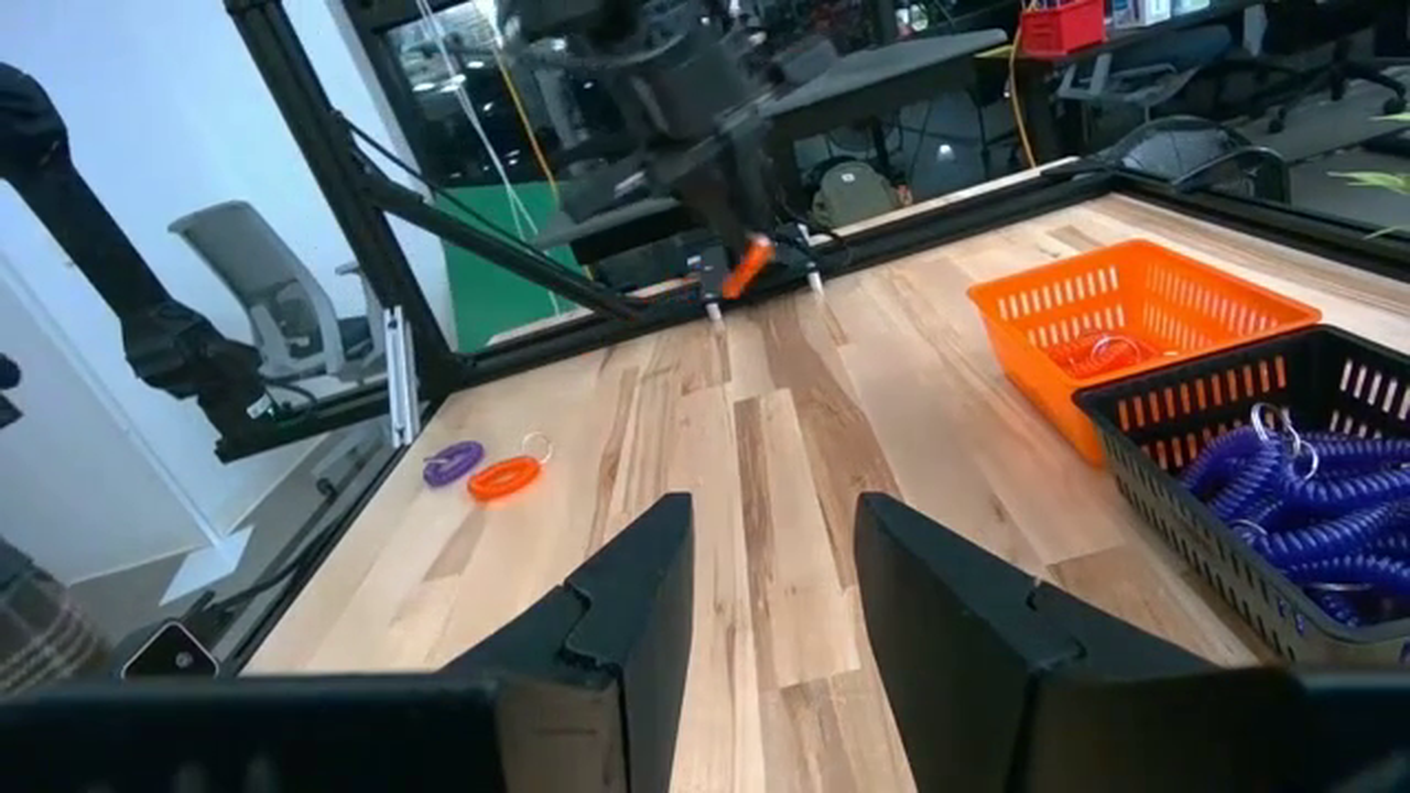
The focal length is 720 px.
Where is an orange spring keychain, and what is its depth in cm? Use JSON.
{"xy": [507, 476], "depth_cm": 54.3}
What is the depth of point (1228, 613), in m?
0.26
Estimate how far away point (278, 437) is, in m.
0.81
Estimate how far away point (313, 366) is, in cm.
241.6
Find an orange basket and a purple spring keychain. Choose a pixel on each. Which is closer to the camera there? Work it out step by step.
Orange basket: at (1129, 289), depth ≈ 44.2 cm
Purple spring keychain: at (457, 459), depth ≈ 59.5 cm
Compare the depths: 44.2 < 59.5
Closer: orange basket
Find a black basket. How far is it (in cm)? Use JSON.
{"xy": [1318, 373], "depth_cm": 30.5}
